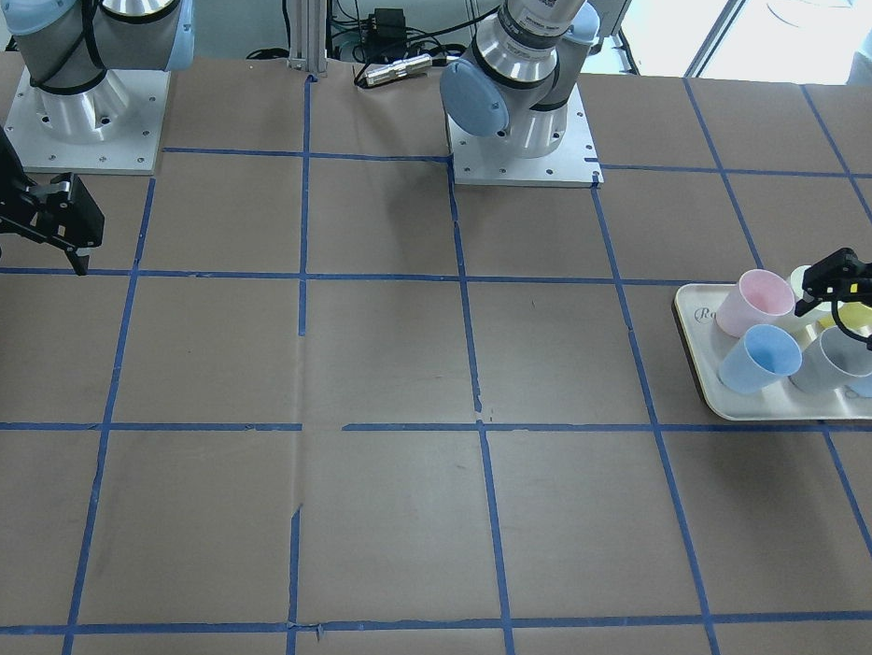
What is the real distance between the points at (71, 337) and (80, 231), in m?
0.45
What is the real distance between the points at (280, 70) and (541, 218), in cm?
54.3
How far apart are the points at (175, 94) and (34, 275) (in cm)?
42.2
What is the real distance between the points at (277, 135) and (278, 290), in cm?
31.2
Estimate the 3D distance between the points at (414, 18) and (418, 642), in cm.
217.4
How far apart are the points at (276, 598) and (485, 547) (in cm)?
25.6
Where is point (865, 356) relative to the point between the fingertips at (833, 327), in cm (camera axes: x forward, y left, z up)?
8.4, -10.5, -3.8
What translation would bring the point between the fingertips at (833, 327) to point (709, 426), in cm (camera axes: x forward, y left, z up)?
9.9, 9.4, -13.3
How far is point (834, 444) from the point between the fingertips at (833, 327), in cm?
19.5
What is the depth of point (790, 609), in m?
0.77
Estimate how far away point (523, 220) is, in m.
1.04
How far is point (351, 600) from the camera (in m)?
0.75
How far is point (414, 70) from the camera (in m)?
1.19
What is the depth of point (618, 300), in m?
0.98
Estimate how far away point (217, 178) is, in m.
1.05
